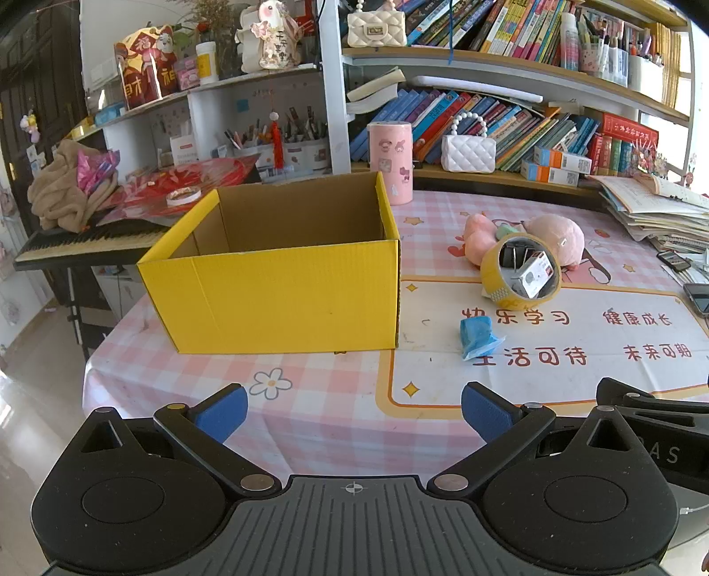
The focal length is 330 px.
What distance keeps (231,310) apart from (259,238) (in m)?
0.21

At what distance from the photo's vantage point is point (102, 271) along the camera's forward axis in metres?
1.13

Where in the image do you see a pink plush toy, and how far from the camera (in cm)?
(554, 235), 38.2 cm

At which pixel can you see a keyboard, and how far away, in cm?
(89, 242), 62.5 cm

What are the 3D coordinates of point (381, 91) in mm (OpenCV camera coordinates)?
(58, -482, 629)

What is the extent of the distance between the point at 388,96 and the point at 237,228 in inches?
18.22

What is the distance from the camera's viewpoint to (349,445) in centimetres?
26.7

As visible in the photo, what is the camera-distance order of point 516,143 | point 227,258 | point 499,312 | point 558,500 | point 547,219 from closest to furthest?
1. point 558,500
2. point 227,258
3. point 499,312
4. point 547,219
5. point 516,143

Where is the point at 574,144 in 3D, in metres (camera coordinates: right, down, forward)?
(0.552, -0.409, 0.627)

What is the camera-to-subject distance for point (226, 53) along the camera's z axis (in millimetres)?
644

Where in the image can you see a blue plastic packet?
[479,337]

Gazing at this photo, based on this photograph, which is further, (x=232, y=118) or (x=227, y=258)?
(x=232, y=118)

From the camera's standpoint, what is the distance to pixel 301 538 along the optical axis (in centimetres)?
4.5

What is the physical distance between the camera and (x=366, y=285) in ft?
0.90

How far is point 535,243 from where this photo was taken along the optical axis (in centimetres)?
33.4

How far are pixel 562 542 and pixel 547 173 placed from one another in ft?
2.68

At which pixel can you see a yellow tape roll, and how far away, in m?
(521, 277), 0.318 m

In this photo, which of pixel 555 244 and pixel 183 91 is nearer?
pixel 555 244

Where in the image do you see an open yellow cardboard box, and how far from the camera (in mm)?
(284,297), 283 mm

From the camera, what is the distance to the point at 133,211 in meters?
0.59

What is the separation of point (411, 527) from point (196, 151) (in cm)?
101.2

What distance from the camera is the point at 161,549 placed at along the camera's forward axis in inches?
1.46
